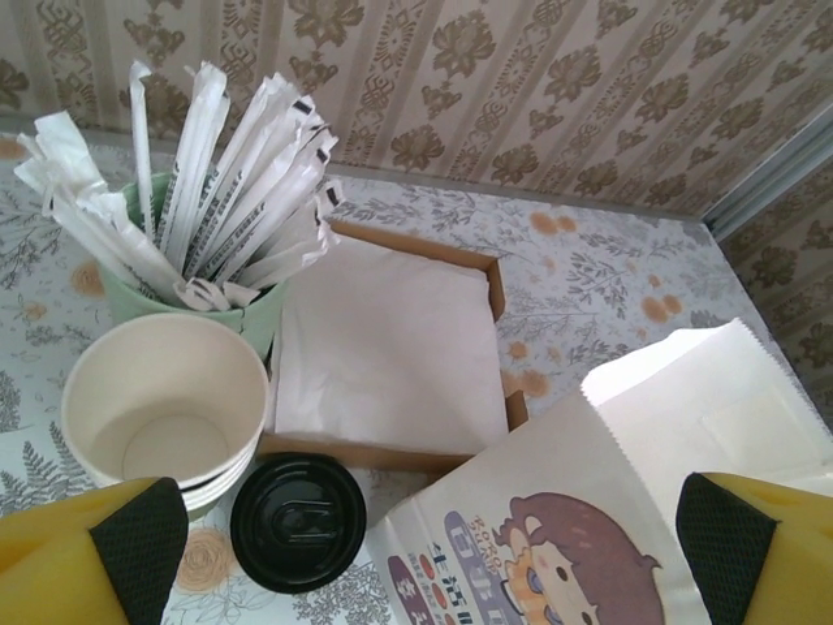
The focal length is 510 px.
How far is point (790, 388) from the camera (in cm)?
21.8
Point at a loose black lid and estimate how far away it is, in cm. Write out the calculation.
Location: (298, 521)
Edges: (290, 592), (304, 454)
Size in pixels = √((304 - 290)² + (592 - 454)²) = 139 px
Physical size ≈ 8.8 cm
Distance from the camera = focal length · physical size / size in pixels = 510 · 8.8 / 139 = 32.3 cm
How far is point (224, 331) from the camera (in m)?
0.261
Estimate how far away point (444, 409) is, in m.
0.415
